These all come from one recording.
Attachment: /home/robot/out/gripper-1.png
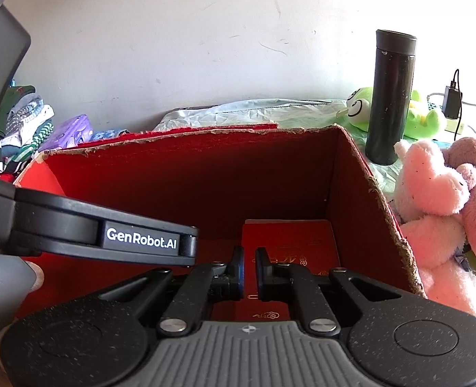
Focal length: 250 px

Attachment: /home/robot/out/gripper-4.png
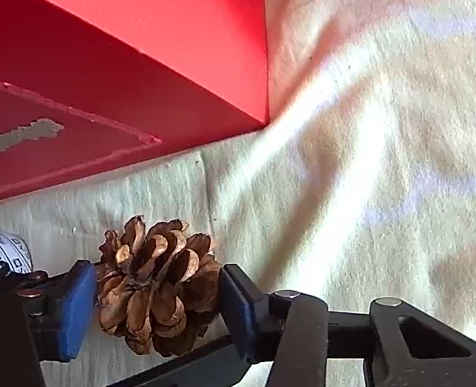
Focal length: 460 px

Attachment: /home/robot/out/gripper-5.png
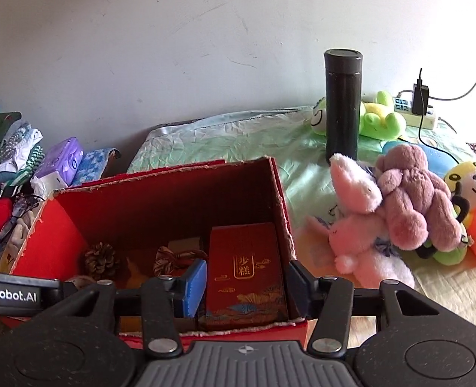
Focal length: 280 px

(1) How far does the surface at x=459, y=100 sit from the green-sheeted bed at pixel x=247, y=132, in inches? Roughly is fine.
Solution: 26 in.
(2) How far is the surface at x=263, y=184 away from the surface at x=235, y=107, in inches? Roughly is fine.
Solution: 17 in.
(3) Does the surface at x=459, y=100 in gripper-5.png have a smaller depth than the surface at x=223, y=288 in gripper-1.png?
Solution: No.
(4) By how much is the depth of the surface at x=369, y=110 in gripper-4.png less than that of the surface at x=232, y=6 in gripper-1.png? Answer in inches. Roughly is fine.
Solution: 12 in.
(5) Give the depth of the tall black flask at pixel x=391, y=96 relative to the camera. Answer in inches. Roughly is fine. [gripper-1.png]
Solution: 12 in.
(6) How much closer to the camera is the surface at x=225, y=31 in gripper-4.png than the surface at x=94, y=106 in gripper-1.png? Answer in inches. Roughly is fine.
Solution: 18 in.
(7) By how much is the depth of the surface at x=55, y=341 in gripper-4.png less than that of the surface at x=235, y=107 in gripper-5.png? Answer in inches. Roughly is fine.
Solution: 25 in.
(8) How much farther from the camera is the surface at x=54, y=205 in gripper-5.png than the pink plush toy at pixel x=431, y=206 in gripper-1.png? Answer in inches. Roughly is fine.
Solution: 6 in.
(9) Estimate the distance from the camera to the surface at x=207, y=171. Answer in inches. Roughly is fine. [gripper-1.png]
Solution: 9 in.
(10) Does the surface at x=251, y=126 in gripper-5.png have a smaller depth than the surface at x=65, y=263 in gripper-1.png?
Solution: No.
